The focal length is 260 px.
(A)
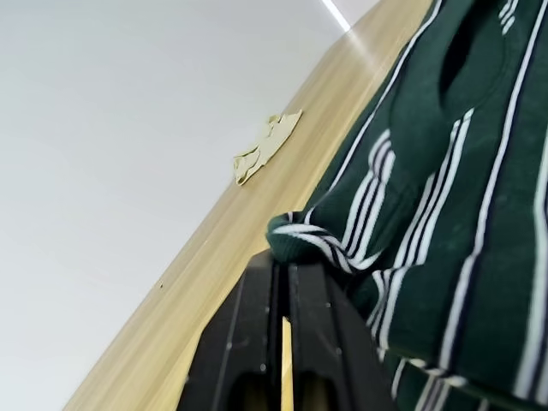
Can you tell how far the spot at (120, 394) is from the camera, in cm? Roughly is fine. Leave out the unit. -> 37
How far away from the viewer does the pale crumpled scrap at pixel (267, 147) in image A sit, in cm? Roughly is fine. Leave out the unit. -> 64
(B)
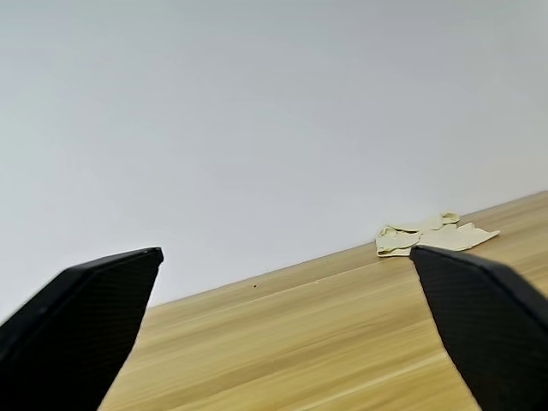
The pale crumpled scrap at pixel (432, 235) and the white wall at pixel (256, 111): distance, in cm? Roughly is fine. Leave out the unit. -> 50
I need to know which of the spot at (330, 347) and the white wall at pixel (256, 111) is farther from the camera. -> white wall at pixel (256, 111)
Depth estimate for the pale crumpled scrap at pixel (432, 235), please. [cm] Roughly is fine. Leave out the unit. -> 61
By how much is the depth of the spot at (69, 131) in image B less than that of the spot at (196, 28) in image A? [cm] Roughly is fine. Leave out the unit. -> 10
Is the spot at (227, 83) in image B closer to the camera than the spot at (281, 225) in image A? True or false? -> false
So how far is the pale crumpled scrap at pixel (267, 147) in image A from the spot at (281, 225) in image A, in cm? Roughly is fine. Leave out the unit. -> 59
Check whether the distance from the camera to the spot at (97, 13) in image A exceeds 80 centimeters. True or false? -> false
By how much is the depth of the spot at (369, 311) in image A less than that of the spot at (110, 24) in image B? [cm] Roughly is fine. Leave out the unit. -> 44
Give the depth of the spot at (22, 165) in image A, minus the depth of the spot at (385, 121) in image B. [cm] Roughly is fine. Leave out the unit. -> -13
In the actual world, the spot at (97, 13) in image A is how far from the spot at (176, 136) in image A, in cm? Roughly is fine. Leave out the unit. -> 28
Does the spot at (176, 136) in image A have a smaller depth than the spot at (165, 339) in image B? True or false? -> false
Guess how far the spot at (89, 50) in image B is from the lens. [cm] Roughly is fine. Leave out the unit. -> 52
